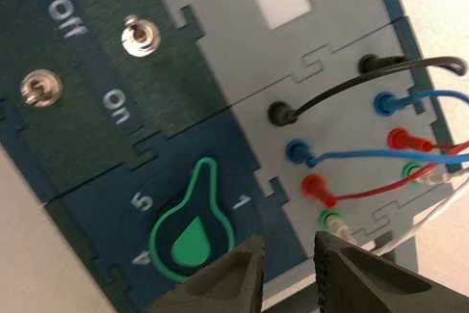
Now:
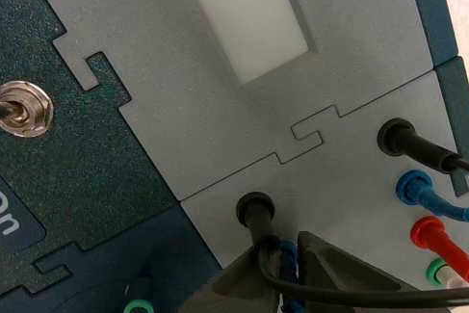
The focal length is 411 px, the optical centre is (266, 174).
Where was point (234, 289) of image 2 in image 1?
on the gripper
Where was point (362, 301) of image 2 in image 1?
on the gripper
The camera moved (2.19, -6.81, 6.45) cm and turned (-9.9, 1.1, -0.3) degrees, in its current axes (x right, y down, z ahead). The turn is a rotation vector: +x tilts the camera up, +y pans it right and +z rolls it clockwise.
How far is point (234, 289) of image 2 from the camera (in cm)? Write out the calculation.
Match in image 1: it moves with the camera, so can't triangulate
Estimated depth ≈ 9.1 cm
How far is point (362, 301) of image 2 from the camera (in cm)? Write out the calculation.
Match in image 1: it moves with the camera, so can't triangulate
Estimated depth ≈ 8.1 cm
